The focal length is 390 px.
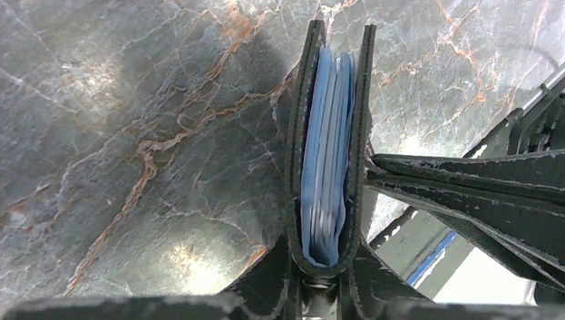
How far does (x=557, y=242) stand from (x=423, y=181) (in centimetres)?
4.4

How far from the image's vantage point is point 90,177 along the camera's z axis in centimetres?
10.9

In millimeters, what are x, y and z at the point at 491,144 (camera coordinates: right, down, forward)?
(171, -13, 304)

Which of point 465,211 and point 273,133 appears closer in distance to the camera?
point 465,211

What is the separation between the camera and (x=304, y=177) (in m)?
0.096

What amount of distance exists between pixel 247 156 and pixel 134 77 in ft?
0.155

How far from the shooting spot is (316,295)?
10.2cm

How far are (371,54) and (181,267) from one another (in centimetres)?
9.4

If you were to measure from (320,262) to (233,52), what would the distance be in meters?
0.071

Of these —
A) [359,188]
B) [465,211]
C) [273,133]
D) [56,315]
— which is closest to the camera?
[56,315]

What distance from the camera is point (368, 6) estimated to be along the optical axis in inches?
6.33

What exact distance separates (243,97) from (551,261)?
0.105 meters

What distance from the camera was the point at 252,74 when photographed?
0.133m

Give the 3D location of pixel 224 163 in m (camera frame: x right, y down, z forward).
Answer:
(-0.019, 0.001, 0.137)

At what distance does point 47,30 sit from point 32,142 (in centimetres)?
2.6

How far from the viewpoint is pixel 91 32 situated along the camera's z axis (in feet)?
0.326

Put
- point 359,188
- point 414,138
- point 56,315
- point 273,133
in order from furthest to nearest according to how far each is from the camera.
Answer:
point 414,138
point 273,133
point 359,188
point 56,315

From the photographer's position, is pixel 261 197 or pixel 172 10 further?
pixel 261 197

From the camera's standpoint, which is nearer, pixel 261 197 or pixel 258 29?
pixel 258 29

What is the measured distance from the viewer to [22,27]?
0.298 feet

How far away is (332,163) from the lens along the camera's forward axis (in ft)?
0.321

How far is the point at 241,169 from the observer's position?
0.142 meters

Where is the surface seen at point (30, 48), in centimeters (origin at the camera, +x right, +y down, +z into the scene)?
(-5.5, -2.4, 9.3)
